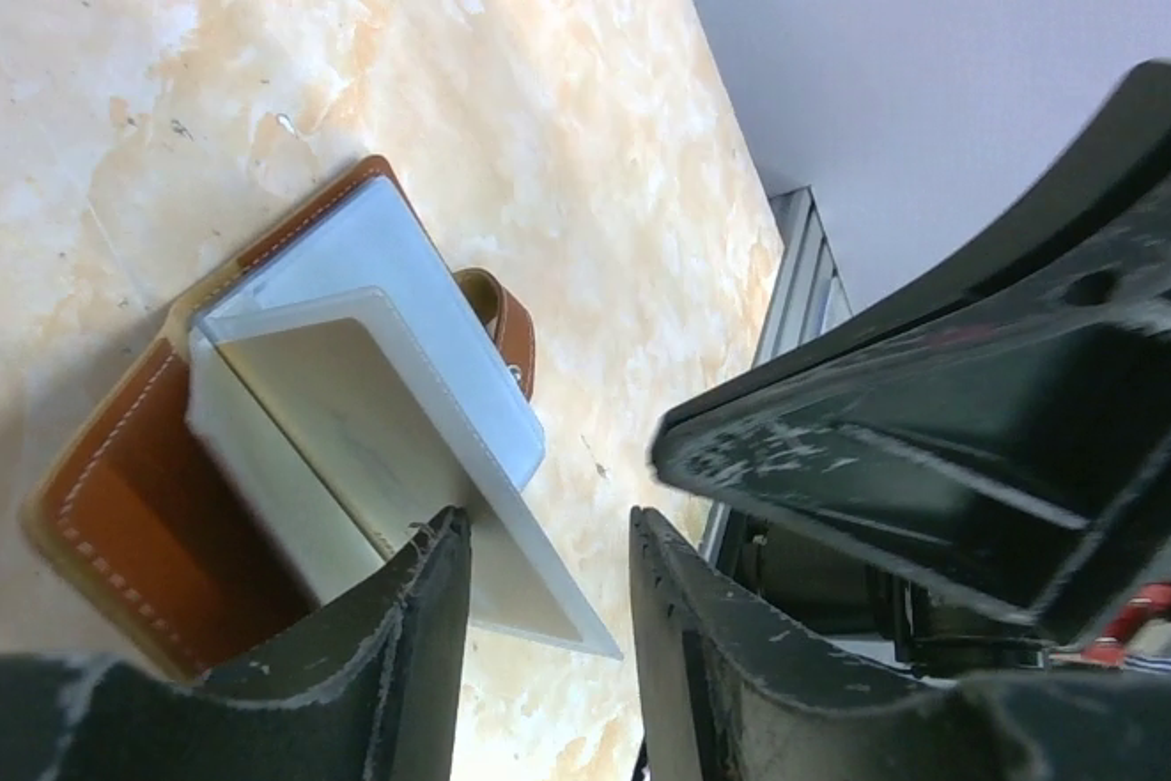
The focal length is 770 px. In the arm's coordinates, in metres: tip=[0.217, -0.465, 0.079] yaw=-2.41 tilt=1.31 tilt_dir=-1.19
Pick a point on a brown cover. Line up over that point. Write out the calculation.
Brown cover: pixel (140, 526)
Spot straight below the gripper: (536, 525)
Error right in the picture ~ -0.051 m
Error up in the picture ~ -0.001 m
Picture right, in the arm's axes = (cos(yaw), sin(yaw)) = (cos(-2.41), sin(-2.41)) = (-0.744, -0.668)
Picture up, in the arm's axes = (-sin(yaw), cos(yaw)) = (0.668, -0.744)
Move = error right * picture right + error up * picture up = -0.051 * (-0.744, -0.668) + (-0.001) * (0.668, -0.744) = (0.037, 0.035) m
Goal = tip + move = (0.217, -0.465) + (0.037, 0.035) = (0.254, -0.430) m
Length of the move = sqrt(0.037**2 + 0.035**2) = 0.051 m
Lined up before moving (within 0.02 m)? 0.051 >= 0.02, so no
